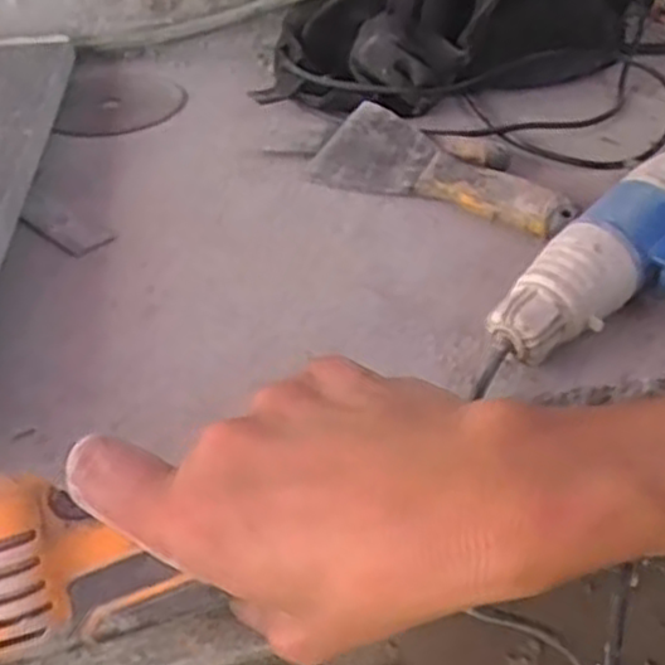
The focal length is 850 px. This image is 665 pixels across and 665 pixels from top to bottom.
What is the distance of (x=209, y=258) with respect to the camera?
1.621 feet

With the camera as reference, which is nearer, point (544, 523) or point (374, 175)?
point (544, 523)

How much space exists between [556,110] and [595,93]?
4.2cm

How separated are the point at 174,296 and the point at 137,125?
0.23m

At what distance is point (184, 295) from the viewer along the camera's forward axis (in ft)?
1.51

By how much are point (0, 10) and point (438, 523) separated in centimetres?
61.4

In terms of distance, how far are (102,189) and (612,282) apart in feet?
1.08

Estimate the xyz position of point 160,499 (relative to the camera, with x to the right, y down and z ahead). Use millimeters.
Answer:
(-53, 52, 289)

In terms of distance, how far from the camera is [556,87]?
2.124ft

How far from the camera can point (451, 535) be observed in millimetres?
261

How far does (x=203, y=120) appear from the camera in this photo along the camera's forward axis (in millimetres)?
637

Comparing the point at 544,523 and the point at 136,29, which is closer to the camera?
the point at 544,523

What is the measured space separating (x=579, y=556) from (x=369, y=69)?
0.44 meters

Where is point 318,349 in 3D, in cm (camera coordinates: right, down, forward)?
(-0.5, 0.7, 42.5)

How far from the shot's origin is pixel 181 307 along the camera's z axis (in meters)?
0.45

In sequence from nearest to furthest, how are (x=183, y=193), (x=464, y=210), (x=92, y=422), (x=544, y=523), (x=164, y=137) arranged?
(x=544, y=523) < (x=92, y=422) < (x=464, y=210) < (x=183, y=193) < (x=164, y=137)

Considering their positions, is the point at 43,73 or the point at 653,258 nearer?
the point at 653,258

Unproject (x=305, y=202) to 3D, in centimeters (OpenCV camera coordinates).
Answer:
(-1.5, -8.2, 53.4)

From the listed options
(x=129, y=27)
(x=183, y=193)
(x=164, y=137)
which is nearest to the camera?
(x=183, y=193)

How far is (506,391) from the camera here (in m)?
0.40

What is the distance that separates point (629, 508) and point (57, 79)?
0.53 meters

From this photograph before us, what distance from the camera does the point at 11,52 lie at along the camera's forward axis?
0.67 meters

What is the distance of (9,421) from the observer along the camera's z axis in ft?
1.32
